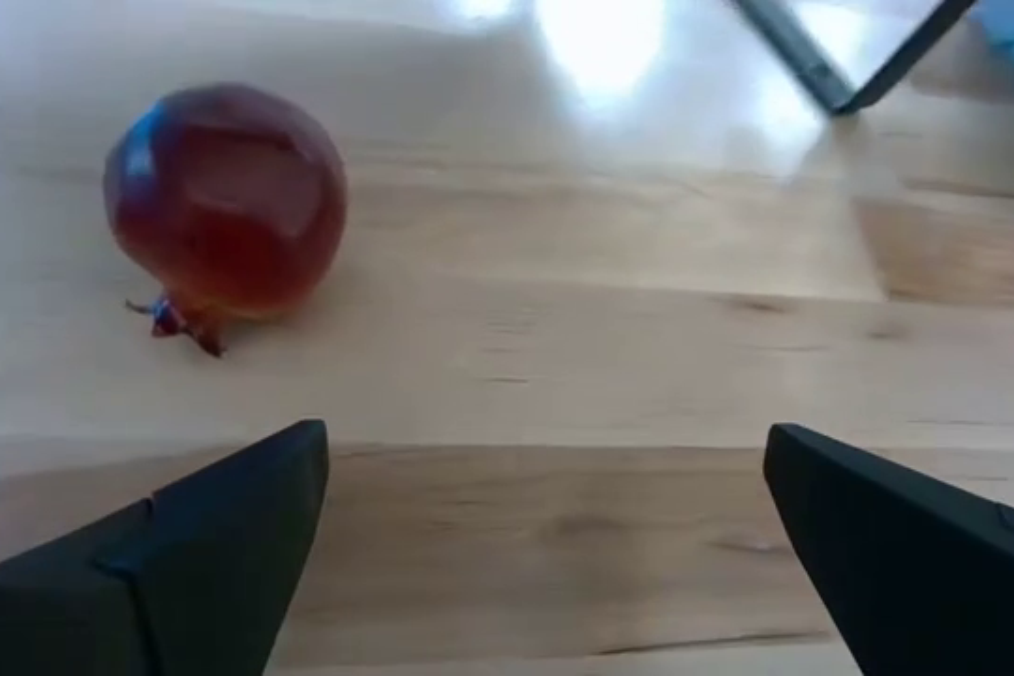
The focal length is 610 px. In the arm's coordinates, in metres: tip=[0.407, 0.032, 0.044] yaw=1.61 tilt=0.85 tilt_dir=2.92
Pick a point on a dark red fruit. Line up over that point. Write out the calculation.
Dark red fruit: pixel (226, 196)
Going straight down, the gripper lands at: (493, 489)
Gap right in the image ≈ -0.062 m
Gap up in the image ≈ 0.043 m
Image right, in the arm's axes = (cos(yaw), sin(yaw)) = (cos(1.61), sin(1.61)) = (-0.039, 0.999)
Image up, in the arm's axes = (-sin(yaw), cos(yaw)) = (-0.999, -0.039)
Move = gap right * image right + gap up * image up = -0.062 * (-0.039, 0.999) + 0.043 * (-0.999, -0.039) = (-0.041, -0.064) m
New position = tip + move = (0.407, 0.032) + (-0.041, -0.064) = (0.366, -0.032) m
Length of the move = sqrt((-0.041)^2 + (-0.064)^2) = 0.076 m
Lined up already (within 0.02 m)? 0.076 >= 0.02, so no
